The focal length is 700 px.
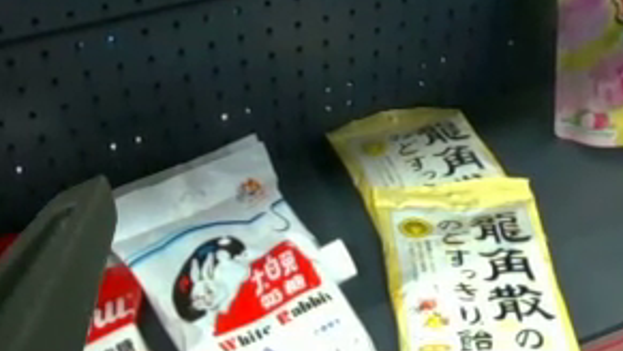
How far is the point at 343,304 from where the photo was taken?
1.627 feet

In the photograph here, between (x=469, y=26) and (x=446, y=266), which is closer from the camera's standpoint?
(x=446, y=266)

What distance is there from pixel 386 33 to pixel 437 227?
0.182m

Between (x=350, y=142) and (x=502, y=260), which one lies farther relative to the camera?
(x=350, y=142)

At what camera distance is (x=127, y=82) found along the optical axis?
1.847 feet

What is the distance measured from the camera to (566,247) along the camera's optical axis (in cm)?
56.2

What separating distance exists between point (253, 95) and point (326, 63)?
6.9 cm

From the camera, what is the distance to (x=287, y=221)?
52.7 centimetres

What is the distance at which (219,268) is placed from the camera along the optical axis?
0.497 metres

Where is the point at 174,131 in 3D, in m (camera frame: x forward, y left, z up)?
(0.604, 0.115, 0.035)

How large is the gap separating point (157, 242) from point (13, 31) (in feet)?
0.587

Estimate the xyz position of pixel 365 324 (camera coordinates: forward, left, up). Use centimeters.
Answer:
(50.7, -4.0, -11.0)

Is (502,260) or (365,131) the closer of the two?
(502,260)

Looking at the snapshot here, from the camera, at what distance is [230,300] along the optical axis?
48.3cm

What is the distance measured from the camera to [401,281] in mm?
515

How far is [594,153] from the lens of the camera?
2.125 ft

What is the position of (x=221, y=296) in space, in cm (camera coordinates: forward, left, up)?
(48.3, 6.1, -8.5)

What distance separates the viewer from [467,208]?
572 millimetres

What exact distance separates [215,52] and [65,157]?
0.489 feet

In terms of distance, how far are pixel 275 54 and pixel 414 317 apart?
0.818ft

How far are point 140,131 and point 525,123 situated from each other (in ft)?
1.170
